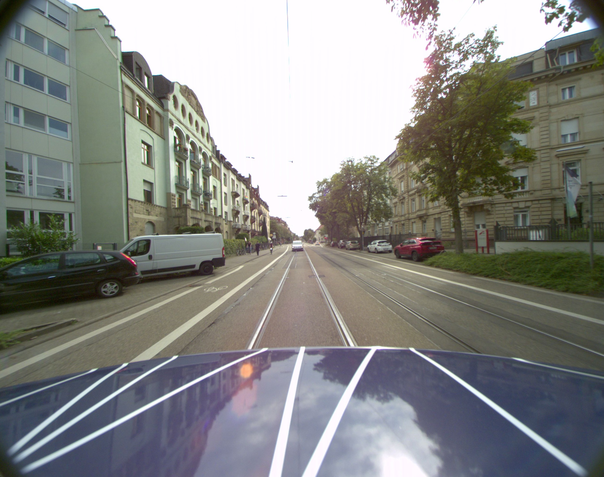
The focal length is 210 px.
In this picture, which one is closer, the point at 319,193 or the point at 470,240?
the point at 470,240

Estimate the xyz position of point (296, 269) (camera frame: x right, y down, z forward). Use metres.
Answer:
(-0.42, 1.70, 12.65)

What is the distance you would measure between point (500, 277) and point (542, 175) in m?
20.2

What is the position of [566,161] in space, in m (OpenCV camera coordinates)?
(23.90, -7.22, 19.23)

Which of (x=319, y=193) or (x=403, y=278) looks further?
(x=319, y=193)

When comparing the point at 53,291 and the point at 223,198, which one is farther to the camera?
the point at 223,198

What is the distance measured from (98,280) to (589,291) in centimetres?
1413

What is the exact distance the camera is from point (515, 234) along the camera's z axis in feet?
68.3

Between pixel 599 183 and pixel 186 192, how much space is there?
39472mm

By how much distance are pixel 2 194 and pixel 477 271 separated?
2181cm

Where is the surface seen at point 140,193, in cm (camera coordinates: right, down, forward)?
(-1371, -401, 1785)

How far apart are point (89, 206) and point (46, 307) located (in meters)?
13.2

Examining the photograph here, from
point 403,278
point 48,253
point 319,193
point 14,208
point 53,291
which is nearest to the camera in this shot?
point 53,291

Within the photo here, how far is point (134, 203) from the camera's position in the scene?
17.2m

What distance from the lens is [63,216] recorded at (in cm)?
1668

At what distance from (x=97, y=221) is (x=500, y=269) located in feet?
81.3

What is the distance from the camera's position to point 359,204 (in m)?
28.2

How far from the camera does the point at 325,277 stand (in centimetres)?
977

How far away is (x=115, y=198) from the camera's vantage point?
1601cm

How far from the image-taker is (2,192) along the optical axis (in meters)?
9.75

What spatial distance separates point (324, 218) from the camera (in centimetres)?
5378

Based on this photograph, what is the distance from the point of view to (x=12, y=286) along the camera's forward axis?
5513 millimetres

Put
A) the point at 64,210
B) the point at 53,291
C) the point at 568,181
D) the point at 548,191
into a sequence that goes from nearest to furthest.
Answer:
1. the point at 53,291
2. the point at 568,181
3. the point at 64,210
4. the point at 548,191
